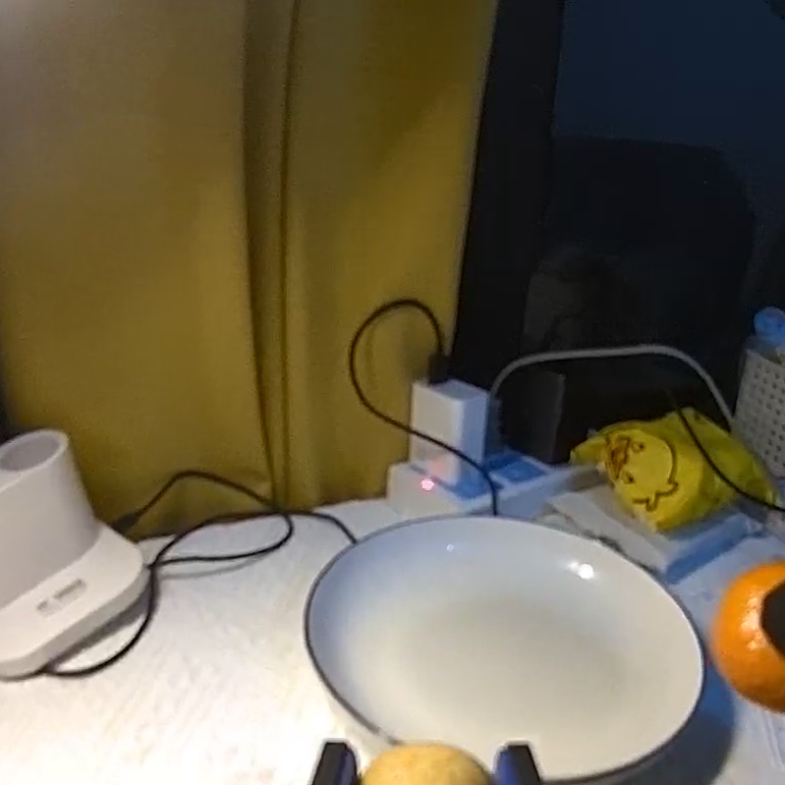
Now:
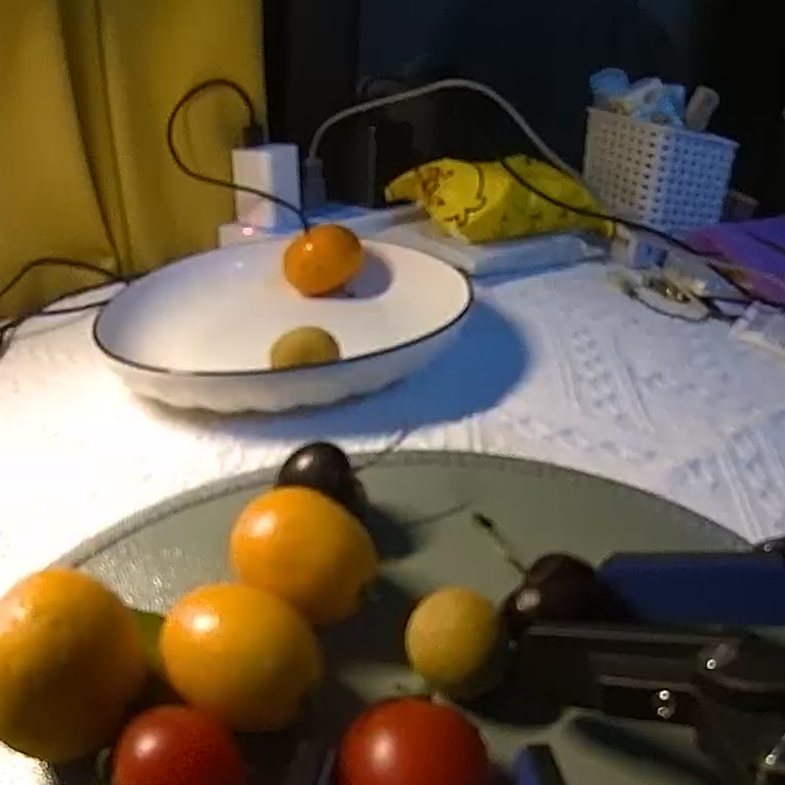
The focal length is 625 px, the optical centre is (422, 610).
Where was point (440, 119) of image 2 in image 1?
[629, 373]
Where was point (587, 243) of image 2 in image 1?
[751, 519]
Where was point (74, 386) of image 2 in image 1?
[268, 691]
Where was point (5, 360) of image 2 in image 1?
[164, 616]
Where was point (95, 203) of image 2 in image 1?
[258, 420]
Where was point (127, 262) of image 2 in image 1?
[284, 489]
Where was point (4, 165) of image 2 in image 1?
[160, 359]
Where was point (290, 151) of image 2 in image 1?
[481, 400]
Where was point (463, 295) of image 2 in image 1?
[692, 644]
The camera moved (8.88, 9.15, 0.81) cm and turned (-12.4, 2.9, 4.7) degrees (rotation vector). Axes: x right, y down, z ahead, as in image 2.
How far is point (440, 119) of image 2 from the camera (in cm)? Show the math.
In image 1: (629, 373)
Lens distortion: too large to triangulate
Depth by eye ≈ 35.0 cm
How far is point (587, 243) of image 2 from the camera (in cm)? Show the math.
In image 1: (751, 519)
Lens distortion: too large to triangulate
Depth by eye ≈ 37.9 cm
